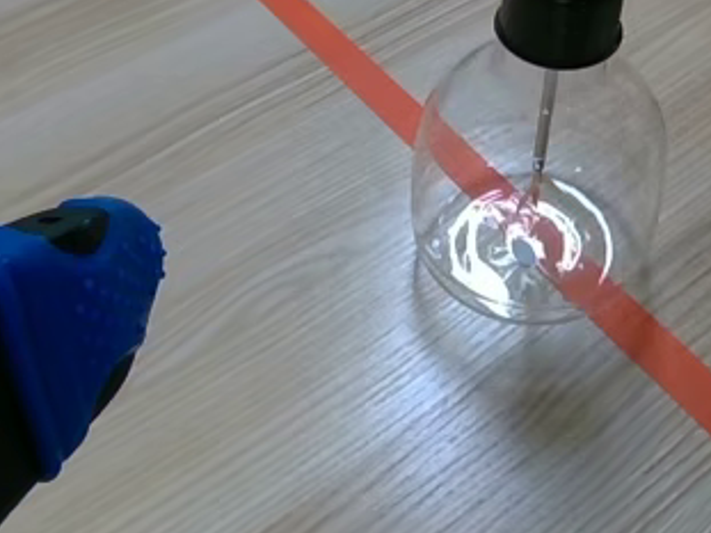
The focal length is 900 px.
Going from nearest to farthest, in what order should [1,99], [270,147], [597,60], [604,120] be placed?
1. [597,60]
2. [604,120]
3. [270,147]
4. [1,99]

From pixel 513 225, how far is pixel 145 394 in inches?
5.90

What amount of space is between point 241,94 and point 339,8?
77 millimetres

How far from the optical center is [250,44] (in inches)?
17.92

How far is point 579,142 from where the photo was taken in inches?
11.35

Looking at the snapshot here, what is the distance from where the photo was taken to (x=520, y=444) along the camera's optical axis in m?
0.320

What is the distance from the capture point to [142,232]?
0.108 metres

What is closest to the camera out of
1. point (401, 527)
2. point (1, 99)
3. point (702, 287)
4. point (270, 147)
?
point (401, 527)

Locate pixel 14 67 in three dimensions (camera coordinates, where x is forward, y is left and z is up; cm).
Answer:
(46.0, 17.0, 10.0)

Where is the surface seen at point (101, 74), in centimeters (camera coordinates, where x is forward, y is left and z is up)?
(45.2, 12.5, 9.5)

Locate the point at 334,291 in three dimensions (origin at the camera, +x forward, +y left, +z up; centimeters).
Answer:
(36.4, 0.8, -1.0)

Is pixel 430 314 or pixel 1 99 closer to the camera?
pixel 430 314

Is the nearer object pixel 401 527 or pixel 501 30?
pixel 501 30

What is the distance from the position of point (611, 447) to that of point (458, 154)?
4.60 inches

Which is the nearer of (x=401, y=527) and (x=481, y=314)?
(x=401, y=527)

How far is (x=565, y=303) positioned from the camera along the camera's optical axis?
1.104 ft

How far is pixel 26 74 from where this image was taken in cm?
45.6

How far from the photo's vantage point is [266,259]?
377 mm

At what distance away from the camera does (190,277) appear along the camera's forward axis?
14.76 inches

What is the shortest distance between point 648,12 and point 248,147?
216 mm

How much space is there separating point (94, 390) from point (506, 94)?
0.211m

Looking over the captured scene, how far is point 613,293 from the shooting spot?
1.141 ft

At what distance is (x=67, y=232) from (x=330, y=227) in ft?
0.943
